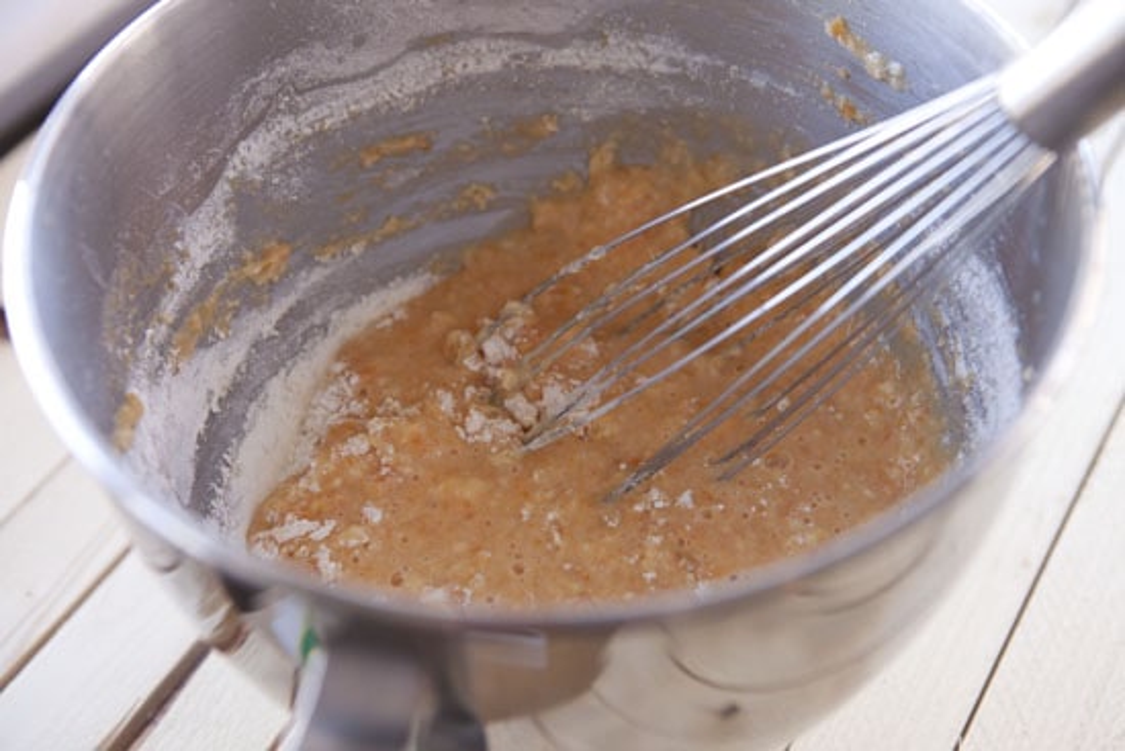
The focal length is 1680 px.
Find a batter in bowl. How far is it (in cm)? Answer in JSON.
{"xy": [549, 508], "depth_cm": 37.2}
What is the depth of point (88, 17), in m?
0.447
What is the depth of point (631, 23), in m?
0.380
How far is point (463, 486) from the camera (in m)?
0.375
